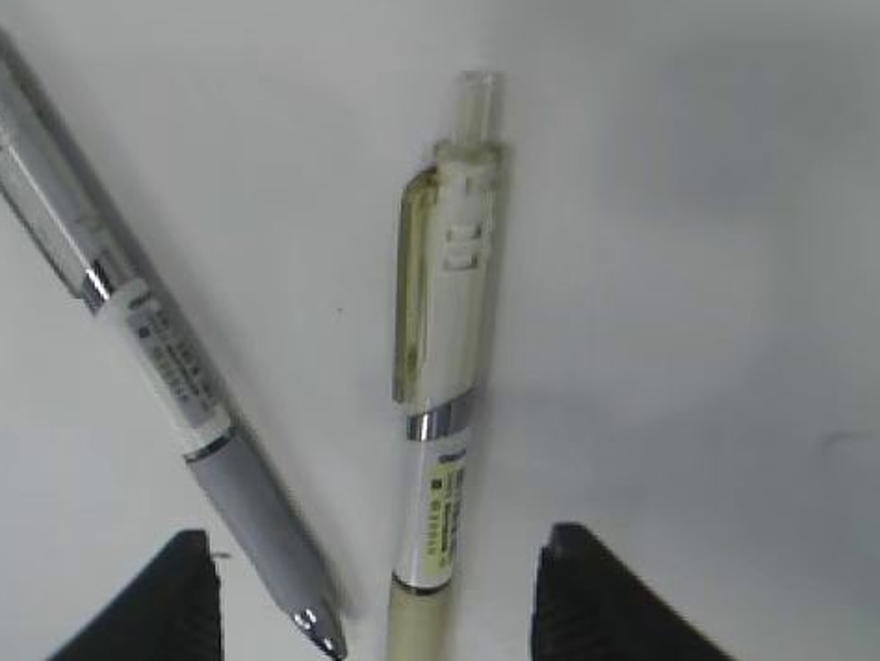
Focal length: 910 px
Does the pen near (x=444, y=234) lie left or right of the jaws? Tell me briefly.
Right.

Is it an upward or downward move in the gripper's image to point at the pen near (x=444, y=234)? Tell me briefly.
Direction: up.

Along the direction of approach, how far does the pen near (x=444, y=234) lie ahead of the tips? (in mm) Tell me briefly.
Still 44 millimetres.

